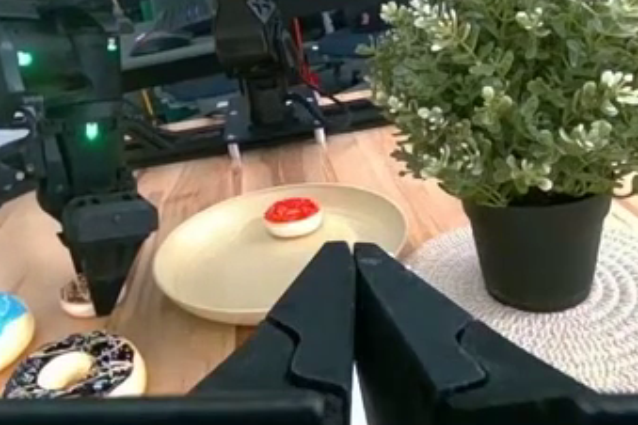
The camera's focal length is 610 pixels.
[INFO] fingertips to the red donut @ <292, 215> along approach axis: 381 mm
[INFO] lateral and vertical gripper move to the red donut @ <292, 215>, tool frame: left by 15 mm, down by 172 mm
